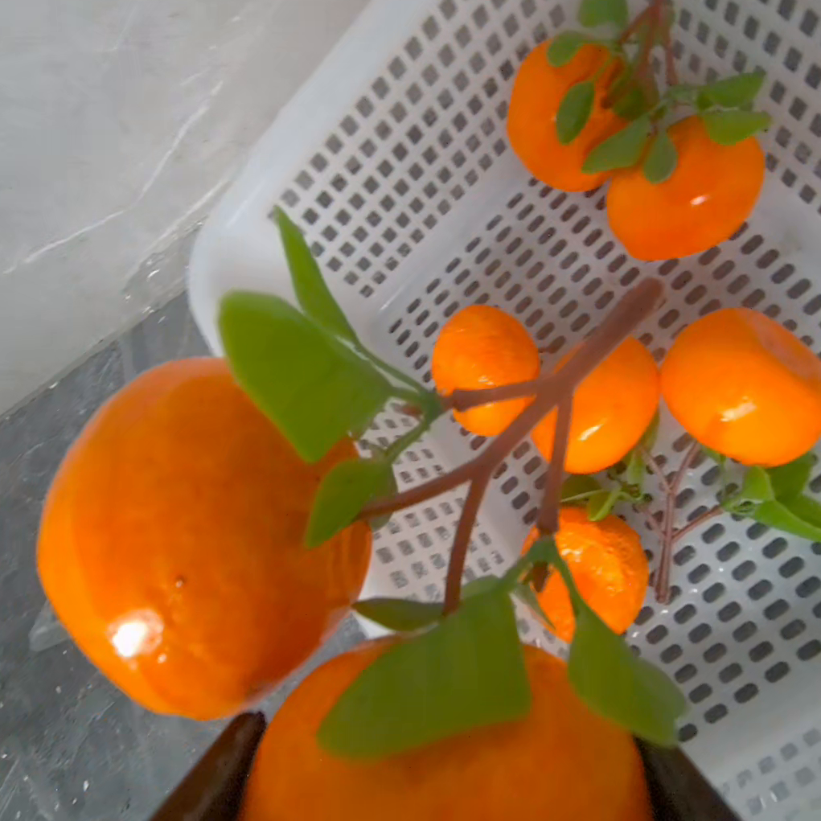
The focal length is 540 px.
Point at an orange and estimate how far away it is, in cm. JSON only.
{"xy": [191, 594], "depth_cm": 8.0}
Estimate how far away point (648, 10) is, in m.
0.218
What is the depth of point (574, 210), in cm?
29.5
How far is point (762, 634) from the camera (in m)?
0.238
